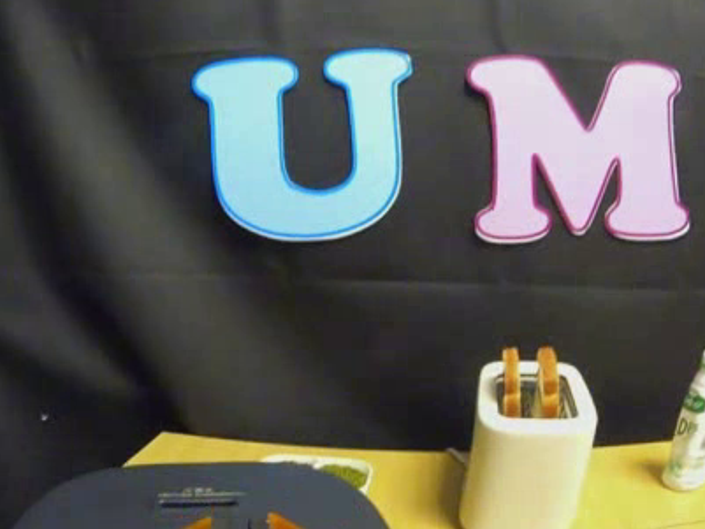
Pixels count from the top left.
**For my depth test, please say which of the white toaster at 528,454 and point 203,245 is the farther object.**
Looks like point 203,245.

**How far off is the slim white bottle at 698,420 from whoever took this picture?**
That's 57.1 cm.

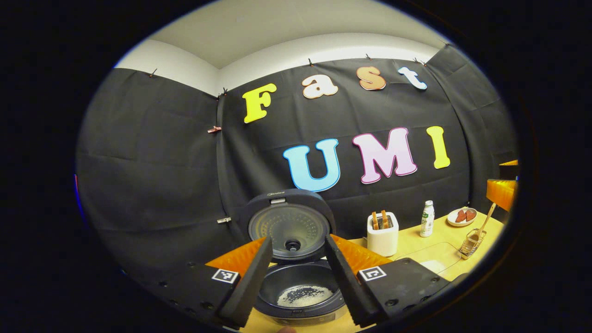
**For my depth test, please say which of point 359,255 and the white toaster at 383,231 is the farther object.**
Looks like the white toaster at 383,231.

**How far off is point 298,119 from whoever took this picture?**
That's 89.4 cm.

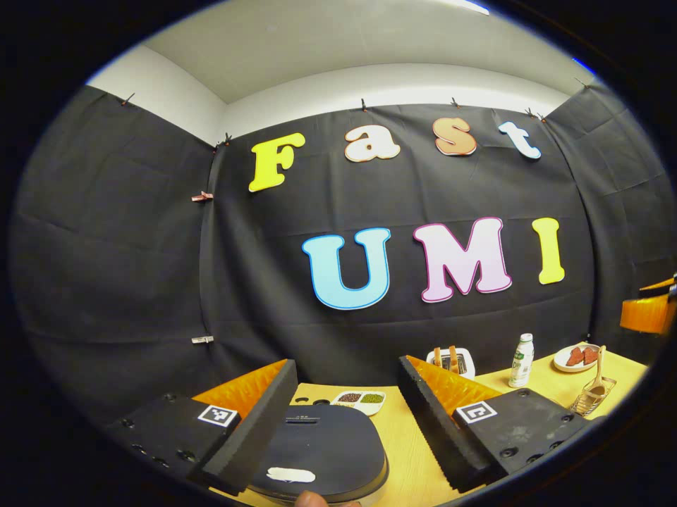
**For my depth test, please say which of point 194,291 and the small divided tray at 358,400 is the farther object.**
Looks like point 194,291.

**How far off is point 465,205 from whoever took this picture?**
That's 74.3 cm.

